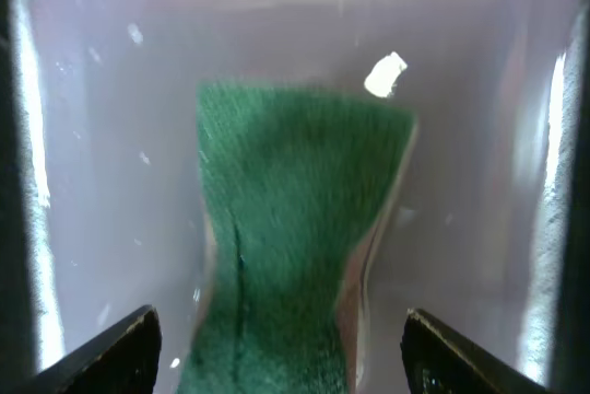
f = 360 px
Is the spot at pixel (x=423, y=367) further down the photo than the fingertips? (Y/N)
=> Y
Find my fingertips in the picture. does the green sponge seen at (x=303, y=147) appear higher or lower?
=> higher
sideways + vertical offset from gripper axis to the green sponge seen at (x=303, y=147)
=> 0.2in right, then 1.7in up
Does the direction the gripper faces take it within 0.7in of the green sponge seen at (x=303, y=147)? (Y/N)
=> N
